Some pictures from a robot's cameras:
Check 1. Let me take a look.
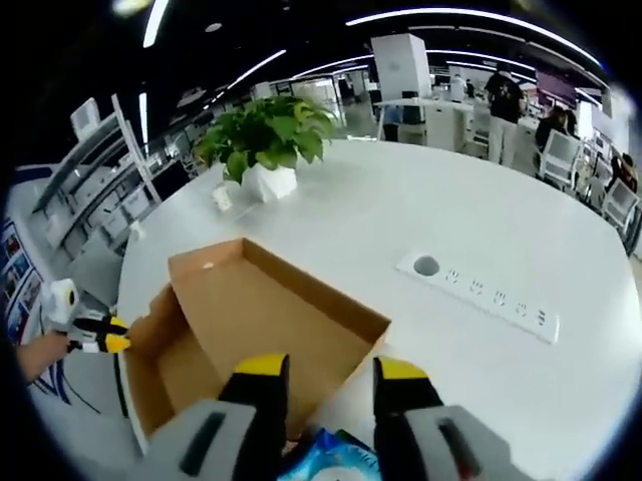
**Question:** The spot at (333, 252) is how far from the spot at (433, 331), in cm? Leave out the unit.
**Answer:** 21.2

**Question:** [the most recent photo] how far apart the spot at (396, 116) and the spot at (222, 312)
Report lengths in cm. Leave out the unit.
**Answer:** 438.6

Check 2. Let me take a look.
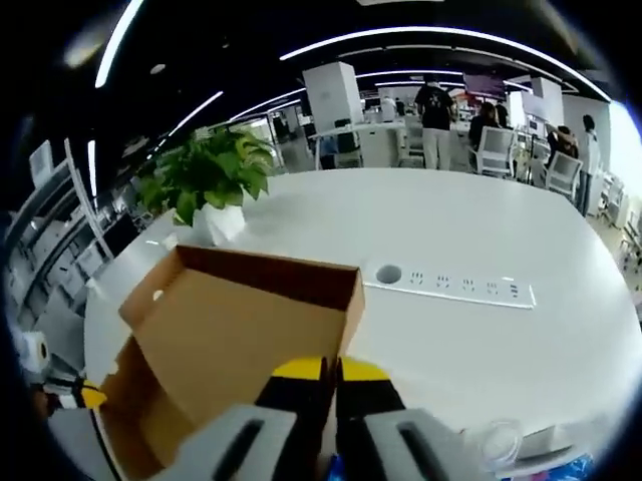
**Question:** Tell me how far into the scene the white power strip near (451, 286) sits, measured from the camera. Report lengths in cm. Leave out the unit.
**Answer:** 27.8

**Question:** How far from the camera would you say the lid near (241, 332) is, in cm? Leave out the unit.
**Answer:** 17.0

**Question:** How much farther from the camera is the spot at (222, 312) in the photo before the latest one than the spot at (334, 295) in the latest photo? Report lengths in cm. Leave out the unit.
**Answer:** 6.6

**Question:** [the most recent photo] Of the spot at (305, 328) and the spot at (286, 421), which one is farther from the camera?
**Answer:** spot at (305, 328)

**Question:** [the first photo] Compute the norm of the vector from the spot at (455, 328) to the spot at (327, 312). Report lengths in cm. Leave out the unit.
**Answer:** 16.9

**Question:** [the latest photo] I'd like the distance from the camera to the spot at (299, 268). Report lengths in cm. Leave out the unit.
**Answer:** 17.2

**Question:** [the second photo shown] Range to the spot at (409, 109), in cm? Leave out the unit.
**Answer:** 450.9

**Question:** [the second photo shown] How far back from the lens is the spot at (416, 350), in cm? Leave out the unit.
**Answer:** 21.8

